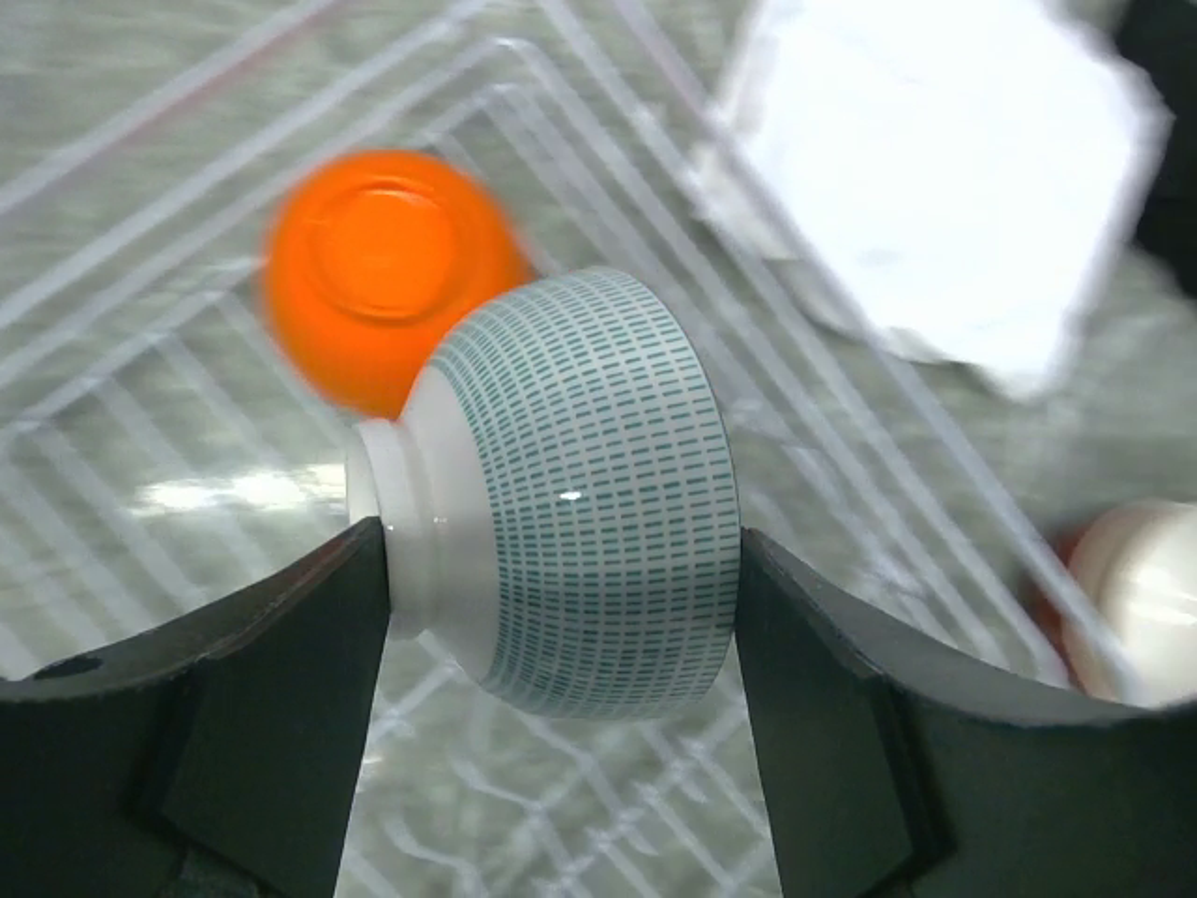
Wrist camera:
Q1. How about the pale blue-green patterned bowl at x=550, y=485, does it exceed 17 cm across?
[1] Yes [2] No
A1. [2] No

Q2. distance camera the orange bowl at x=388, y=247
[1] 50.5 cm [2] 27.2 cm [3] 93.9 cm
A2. [2] 27.2 cm

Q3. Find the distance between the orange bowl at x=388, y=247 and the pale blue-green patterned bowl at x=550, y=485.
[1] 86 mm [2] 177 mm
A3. [2] 177 mm

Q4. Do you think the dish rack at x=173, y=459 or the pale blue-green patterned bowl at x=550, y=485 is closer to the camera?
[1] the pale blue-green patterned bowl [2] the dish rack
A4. [1] the pale blue-green patterned bowl

